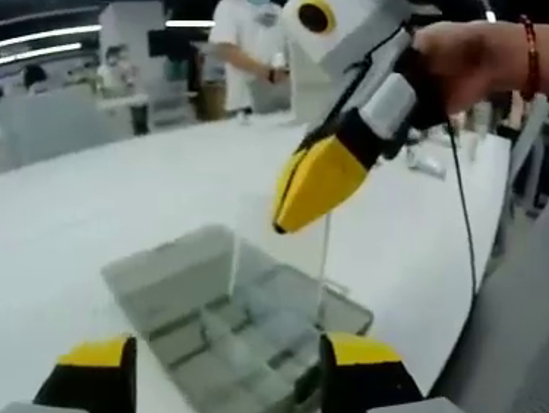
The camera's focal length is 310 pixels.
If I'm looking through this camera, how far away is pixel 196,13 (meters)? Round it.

4.13 meters

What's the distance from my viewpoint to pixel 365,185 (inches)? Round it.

26 inches

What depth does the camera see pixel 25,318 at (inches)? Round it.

10 inches

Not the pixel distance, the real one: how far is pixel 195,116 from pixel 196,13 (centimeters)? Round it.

221 centimeters

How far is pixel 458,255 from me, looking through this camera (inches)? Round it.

16 inches

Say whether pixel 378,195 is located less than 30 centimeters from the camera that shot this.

no

